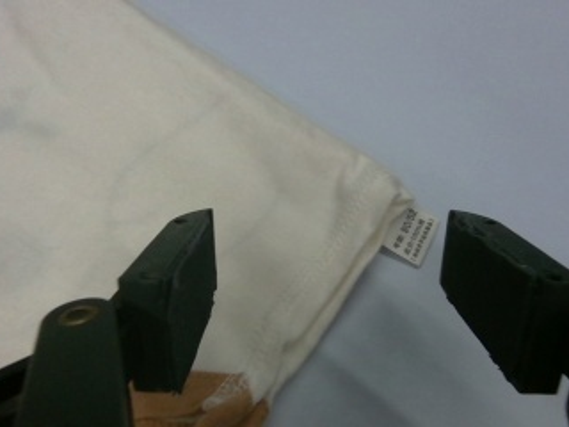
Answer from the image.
How far off is point (319, 285) from whoever took this picture (metres)? Roughly is fine. Reply in plain English.
Answer: From the lens, point (319, 285) is about 0.12 metres away.
in the picture how much farther away point (56, 20) is than point (424, 226)
Answer in metres. Roughly is fine. Reply in plain English.
Answer: Compared with point (424, 226), point (56, 20) is farther from the lens by 0.04 metres.
Tell me which of point (187, 59) and point (361, 408) sits nearer to the lens. Reply in plain English.
Answer: Comparing point (187, 59) and point (361, 408), the smaller distance from the camera belongs to point (361, 408).
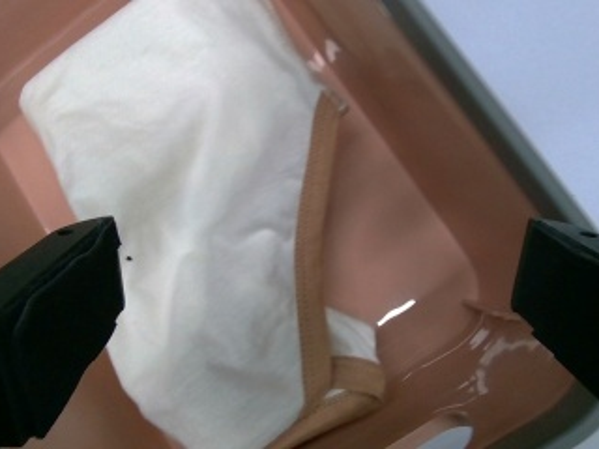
How far off is point (510, 94) from whoever took this picture (metres)? Roughly is fine. Reply in plain English.
Answer: From the lens, point (510, 94) is about 0.20 metres away.
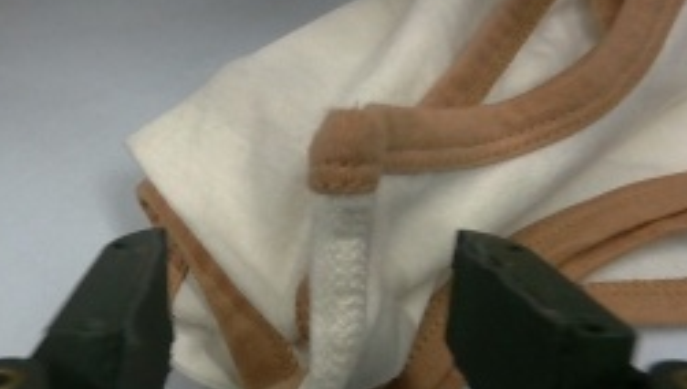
How far off is point (650, 15) from whoever took this picture (metres)? Roughly is fine. Reply in plain English.
Answer: From the lens, point (650, 15) is about 0.14 metres away.
